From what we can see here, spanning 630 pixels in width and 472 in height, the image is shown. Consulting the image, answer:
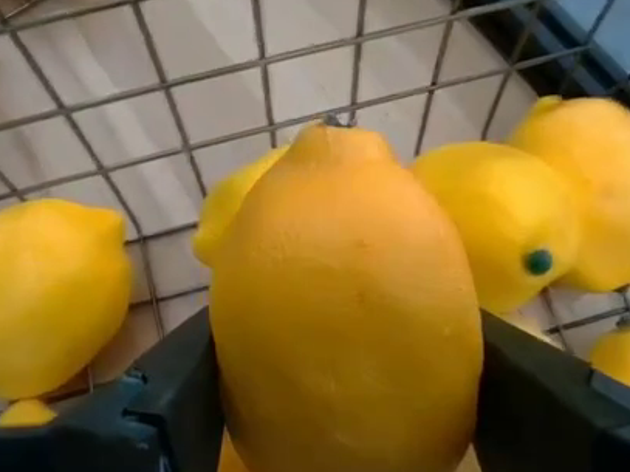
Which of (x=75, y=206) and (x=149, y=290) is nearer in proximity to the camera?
(x=75, y=206)

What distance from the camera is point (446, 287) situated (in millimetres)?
79

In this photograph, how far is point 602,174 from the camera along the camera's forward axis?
147 millimetres

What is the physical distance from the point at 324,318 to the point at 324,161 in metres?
0.03

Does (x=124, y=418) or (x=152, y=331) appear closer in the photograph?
(x=124, y=418)

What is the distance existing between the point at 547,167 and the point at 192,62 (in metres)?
0.14

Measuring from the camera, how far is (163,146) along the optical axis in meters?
0.20

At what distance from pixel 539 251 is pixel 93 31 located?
194 mm

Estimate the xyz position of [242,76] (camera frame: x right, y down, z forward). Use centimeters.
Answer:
(-3.0, -6.6, 20.9)

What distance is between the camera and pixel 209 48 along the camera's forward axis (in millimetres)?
211

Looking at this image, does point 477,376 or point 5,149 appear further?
point 5,149

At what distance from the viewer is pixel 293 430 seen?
8.1 centimetres

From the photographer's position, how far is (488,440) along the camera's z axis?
88mm

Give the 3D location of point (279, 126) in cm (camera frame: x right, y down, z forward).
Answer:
(-1.4, -4.3, 19.7)

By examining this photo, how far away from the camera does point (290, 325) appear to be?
78 mm

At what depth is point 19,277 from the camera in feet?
0.45

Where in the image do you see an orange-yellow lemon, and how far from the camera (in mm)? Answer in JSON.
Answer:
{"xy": [344, 311], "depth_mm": 77}

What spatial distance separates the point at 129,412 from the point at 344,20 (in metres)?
0.20
